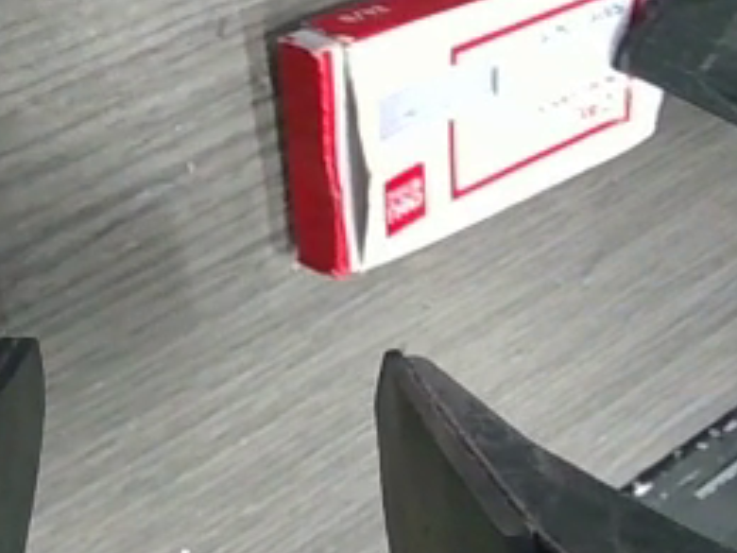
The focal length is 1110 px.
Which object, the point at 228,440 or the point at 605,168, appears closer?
the point at 228,440

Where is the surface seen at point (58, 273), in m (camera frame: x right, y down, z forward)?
(-0.044, 0.000, 0.152)

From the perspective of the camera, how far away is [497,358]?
225mm

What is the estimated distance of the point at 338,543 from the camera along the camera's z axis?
0.216m

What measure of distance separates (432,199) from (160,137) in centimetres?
4.6

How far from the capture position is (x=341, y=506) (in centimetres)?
21.3

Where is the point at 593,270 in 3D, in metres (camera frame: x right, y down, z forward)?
(0.045, -0.001, 0.234)

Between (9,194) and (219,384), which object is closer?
(9,194)

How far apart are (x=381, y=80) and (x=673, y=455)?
0.532ft

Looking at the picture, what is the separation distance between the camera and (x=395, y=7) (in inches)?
6.48

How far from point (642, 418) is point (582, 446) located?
20 millimetres

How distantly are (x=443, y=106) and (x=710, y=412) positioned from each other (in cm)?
15.1

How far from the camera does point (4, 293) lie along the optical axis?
0.484 feet

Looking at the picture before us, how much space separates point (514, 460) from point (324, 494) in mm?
108

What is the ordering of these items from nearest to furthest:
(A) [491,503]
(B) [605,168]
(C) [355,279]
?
(A) [491,503] → (C) [355,279] → (B) [605,168]

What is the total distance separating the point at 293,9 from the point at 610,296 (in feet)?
0.362

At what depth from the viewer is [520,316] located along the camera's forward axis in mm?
224

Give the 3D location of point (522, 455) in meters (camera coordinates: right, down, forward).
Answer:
(0.014, 0.016, 0.107)

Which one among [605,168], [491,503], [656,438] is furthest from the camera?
[656,438]

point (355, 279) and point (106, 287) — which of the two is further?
point (355, 279)

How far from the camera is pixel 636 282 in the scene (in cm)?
24.6

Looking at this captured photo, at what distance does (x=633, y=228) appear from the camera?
237mm

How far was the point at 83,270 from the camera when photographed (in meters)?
0.154
